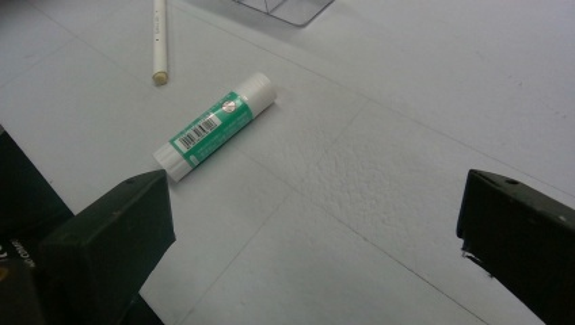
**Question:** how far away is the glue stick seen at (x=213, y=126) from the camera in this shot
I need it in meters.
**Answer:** Roughly 0.201 m.

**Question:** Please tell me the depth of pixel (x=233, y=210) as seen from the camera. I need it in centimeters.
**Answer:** About 19.6 cm.

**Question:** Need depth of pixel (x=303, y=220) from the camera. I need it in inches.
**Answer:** Around 7.4 in.

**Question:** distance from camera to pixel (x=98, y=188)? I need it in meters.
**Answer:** Depth: 0.218 m.

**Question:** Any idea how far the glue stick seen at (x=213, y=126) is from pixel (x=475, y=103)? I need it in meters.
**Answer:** The distance is about 0.188 m.

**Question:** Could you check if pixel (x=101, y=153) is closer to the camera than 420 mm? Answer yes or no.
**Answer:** Yes

